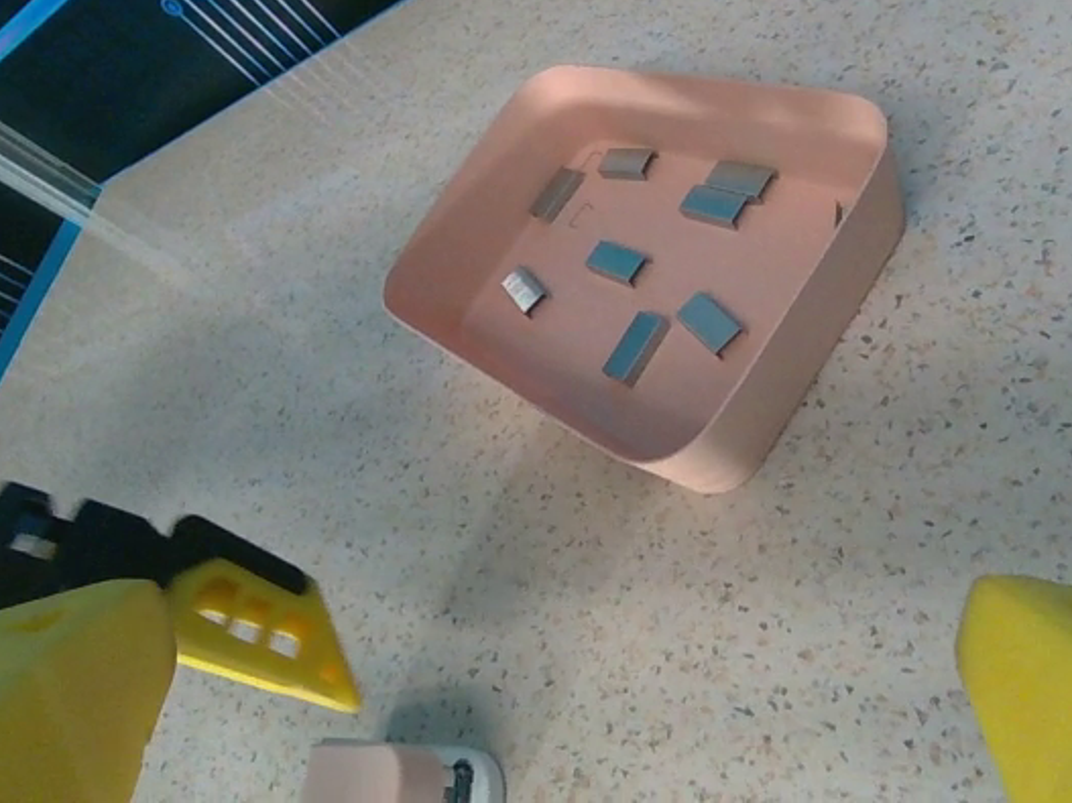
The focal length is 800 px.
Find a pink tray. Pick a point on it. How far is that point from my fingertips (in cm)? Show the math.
Where the fingertips would meet: at (562, 618), depth ~ 9.3 cm
Pink tray: at (446, 283), depth ~ 35.4 cm
Forward = object depth - fingertip depth = 35.4 - 9.3 = 26.1 cm
Right of the fingertips ~ -4.7 cm
Down from the fingertips ~ -5.2 cm
Total distance = sqrt(forward**2 + right**2 + down**2) = sqrt(26.1**2 + (-4.7)**2 + (-5.2)**2) = 27.0 cm
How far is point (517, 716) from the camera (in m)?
0.250
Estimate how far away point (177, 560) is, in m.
0.188
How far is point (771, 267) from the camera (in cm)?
27.7
